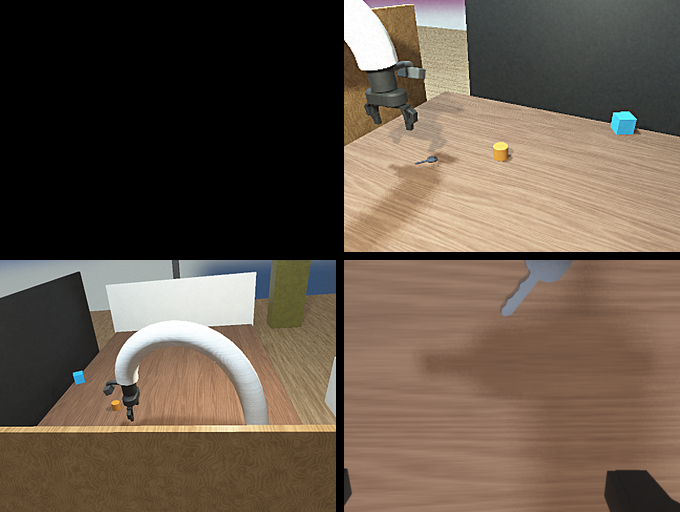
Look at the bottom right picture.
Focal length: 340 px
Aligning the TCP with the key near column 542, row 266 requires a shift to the right.
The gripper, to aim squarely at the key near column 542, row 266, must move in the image up.
